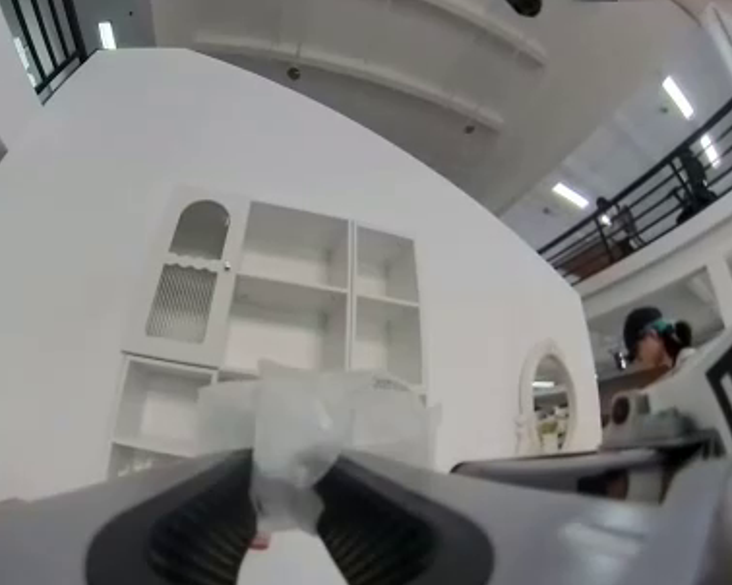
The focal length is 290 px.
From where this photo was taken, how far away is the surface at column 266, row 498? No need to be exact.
The depth is 10 cm.
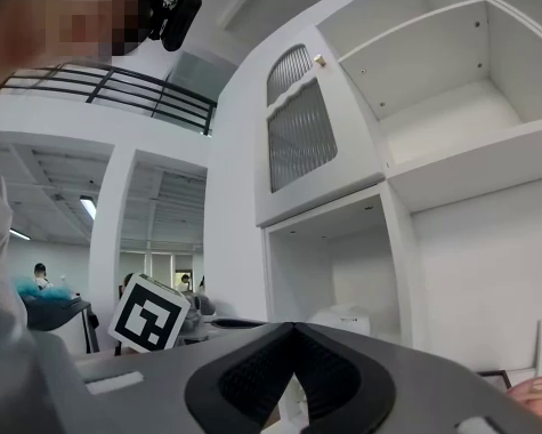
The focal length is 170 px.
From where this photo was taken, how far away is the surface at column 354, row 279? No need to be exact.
The depth is 45 cm.
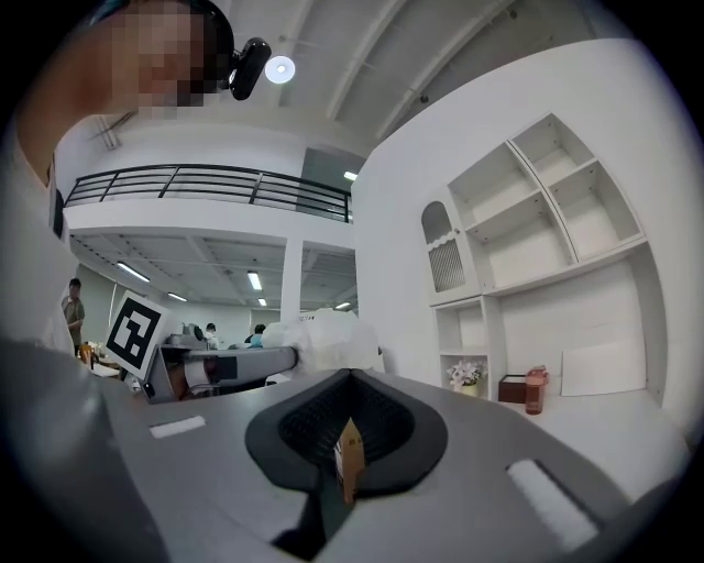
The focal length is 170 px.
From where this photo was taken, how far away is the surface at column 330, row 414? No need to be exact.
The depth is 8 cm.
